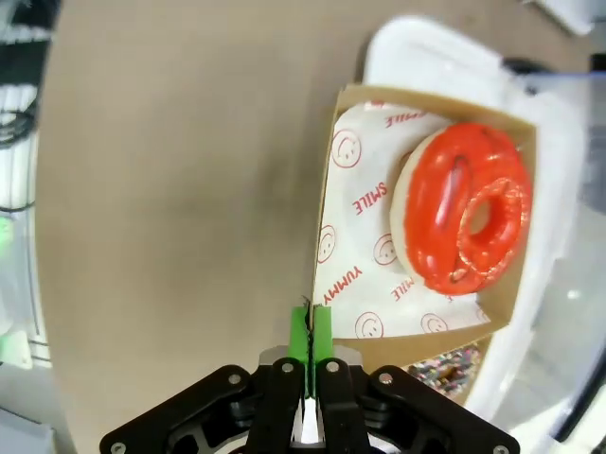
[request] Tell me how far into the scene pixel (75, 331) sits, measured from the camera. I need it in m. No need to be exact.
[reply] 0.26 m
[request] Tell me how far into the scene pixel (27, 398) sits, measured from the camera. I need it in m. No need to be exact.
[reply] 0.90 m
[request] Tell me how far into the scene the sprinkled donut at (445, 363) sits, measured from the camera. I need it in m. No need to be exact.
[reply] 0.31 m
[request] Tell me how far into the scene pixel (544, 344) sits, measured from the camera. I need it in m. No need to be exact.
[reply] 0.37 m
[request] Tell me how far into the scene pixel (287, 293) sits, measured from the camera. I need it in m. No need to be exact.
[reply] 0.29 m
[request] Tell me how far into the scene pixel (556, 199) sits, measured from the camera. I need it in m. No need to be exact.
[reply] 0.34 m
